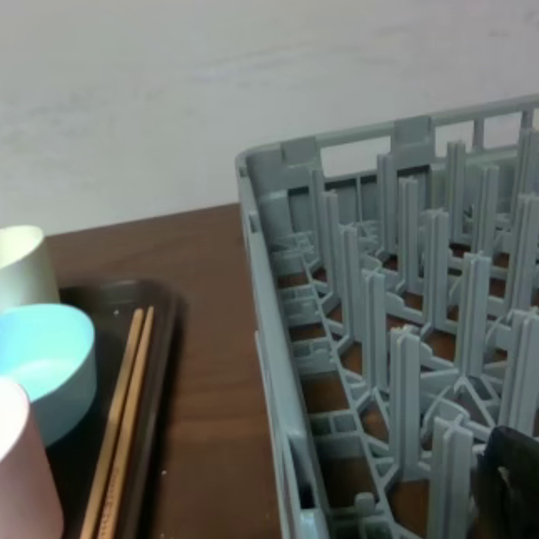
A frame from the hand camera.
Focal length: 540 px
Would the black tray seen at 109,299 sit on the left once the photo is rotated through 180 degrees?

no

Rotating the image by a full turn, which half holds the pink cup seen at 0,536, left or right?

left

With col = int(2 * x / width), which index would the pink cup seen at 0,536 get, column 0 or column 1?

column 0

